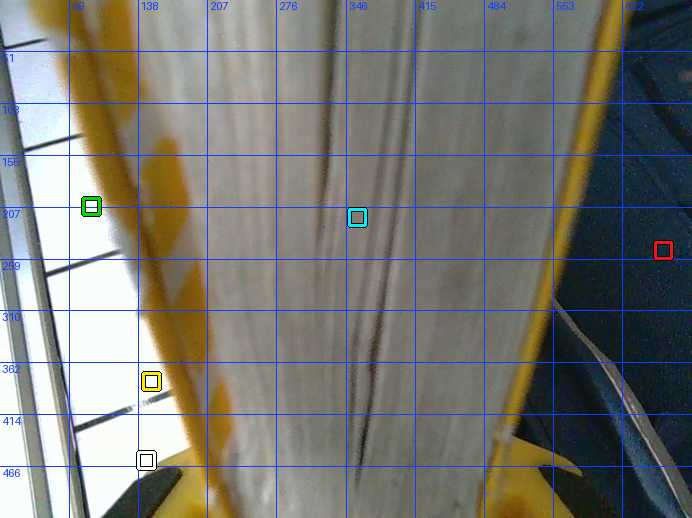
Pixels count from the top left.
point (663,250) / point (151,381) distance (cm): 30.5
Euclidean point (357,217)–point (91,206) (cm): 30.1
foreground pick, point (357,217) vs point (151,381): point (357,217)
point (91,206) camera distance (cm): 28.9
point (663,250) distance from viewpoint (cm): 23.7
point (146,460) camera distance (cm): 23.8
